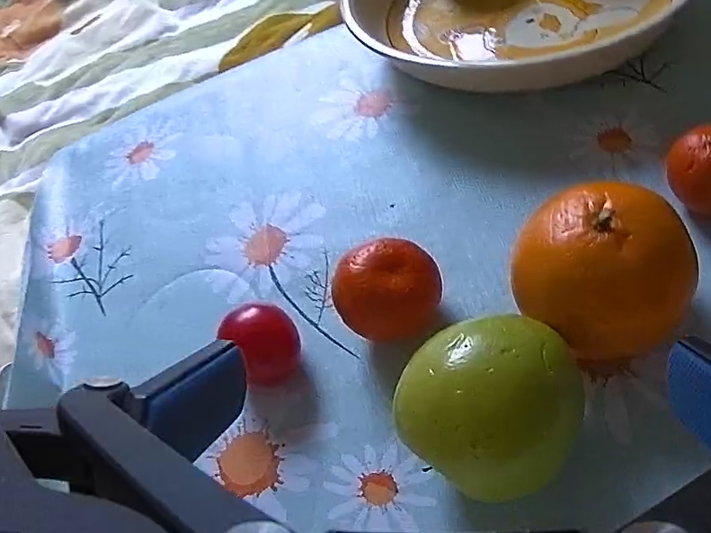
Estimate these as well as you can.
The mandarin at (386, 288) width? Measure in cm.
3.9 cm
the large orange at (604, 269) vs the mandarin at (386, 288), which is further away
the mandarin
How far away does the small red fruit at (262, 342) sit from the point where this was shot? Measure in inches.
8.9 in
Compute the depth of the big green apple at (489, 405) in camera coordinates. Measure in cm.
16.9 cm
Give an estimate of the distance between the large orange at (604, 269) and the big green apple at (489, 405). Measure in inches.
2.1 in
